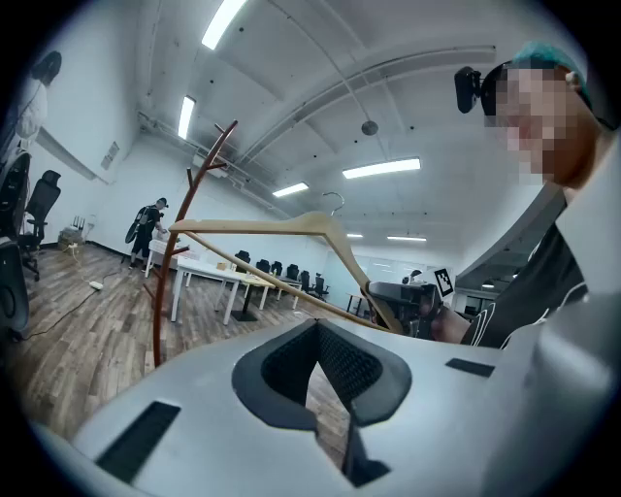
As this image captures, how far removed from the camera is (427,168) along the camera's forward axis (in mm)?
2312

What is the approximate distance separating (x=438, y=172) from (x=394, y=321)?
3.588m

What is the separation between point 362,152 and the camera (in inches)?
101.28

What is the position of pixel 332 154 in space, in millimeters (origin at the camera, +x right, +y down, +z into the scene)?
(430, -2003, 2844)

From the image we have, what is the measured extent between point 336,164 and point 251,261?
12.354 feet

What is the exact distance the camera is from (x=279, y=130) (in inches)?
91.72

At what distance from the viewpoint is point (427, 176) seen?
250.0 cm

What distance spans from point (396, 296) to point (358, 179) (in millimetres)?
3793

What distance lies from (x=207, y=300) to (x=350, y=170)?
11.188ft

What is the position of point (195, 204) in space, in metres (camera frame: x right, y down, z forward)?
(-3.123, -1.155, 3.232)

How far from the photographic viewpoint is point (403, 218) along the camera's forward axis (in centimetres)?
458.0

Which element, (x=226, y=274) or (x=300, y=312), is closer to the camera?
(x=226, y=274)

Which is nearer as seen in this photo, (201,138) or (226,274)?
(226,274)

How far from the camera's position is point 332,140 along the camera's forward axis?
97.18 inches

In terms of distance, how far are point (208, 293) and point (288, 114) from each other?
12.279 ft

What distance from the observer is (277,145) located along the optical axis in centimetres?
284.4

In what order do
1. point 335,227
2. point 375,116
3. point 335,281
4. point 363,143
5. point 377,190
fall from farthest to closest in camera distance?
1. point 335,281
2. point 377,190
3. point 363,143
4. point 375,116
5. point 335,227

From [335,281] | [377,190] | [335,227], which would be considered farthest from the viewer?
[335,281]

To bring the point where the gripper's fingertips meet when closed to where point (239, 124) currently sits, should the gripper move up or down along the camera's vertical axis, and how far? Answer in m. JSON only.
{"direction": "up", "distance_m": 2.489}

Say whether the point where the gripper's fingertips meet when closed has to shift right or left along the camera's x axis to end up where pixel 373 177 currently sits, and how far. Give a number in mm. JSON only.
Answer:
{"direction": "right", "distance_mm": 1446}

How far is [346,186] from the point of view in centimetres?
384.2

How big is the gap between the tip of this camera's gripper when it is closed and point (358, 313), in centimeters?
549.2

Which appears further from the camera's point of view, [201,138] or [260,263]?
[260,263]

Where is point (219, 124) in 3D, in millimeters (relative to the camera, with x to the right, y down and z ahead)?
(-1922, -2554, 2206)

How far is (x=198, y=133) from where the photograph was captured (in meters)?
2.409

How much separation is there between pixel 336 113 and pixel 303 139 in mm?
905

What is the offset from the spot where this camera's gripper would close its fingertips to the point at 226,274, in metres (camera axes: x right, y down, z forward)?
(-1.210, 0.323, 1.758)
